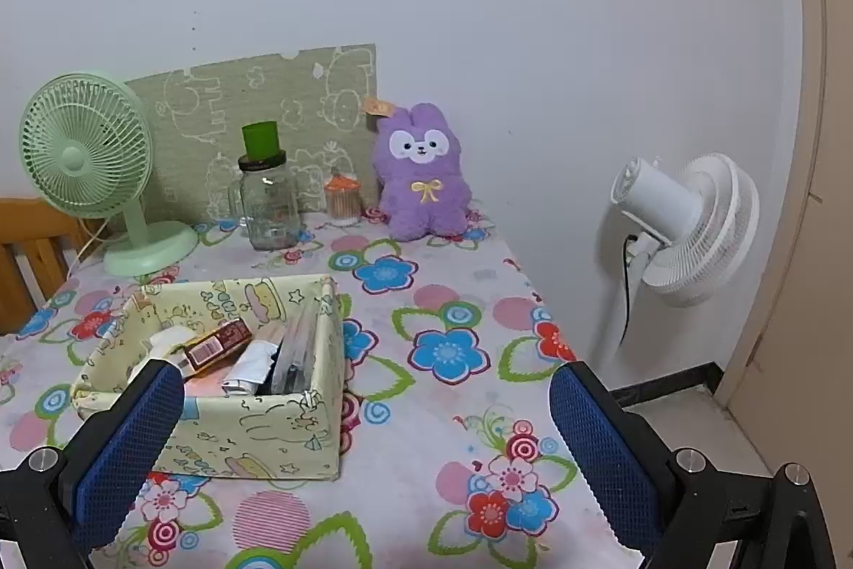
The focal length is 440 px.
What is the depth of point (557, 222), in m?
0.819
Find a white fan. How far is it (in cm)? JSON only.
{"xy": [698, 221], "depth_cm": 58.9}
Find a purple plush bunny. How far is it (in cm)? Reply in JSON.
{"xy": [426, 195], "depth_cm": 63.3}
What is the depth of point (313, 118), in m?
0.723
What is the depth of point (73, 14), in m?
0.605
